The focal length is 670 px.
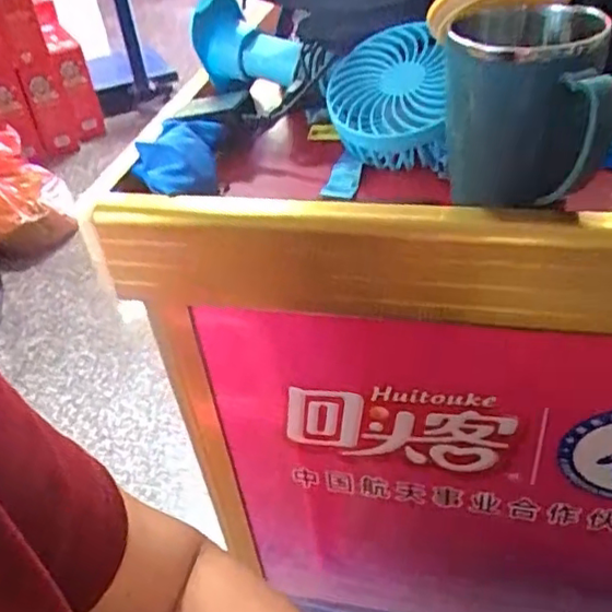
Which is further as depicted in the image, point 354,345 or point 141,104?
point 141,104

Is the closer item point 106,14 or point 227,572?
point 227,572

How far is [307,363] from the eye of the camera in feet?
2.187

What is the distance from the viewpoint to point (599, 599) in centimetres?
54.0

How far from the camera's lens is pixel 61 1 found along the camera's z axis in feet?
6.387

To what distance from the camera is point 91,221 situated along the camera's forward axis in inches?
15.42

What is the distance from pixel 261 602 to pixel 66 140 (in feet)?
5.563

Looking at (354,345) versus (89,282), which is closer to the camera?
(354,345)

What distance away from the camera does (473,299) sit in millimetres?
365

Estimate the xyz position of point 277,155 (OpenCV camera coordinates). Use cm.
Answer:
(-2.0, -10.3, 46.2)

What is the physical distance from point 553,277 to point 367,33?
0.231 meters

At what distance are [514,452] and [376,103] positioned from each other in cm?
25.3

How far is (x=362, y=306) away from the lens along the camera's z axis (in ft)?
1.266

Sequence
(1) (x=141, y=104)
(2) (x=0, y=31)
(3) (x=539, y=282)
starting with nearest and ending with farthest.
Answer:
(3) (x=539, y=282) < (2) (x=0, y=31) < (1) (x=141, y=104)

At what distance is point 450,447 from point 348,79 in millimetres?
262

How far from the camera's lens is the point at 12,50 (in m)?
1.653

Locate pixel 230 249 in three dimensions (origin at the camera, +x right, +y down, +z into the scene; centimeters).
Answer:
(-4.3, -3.2, 38.4)

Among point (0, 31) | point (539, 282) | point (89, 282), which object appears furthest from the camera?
point (0, 31)

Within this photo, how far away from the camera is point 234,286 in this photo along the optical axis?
1.323 ft

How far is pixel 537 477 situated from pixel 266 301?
0.233 m

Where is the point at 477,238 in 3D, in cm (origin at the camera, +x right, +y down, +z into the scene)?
(8.8, -3.4, 34.2)

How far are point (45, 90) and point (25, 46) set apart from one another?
11.0cm

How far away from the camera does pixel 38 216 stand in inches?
57.83
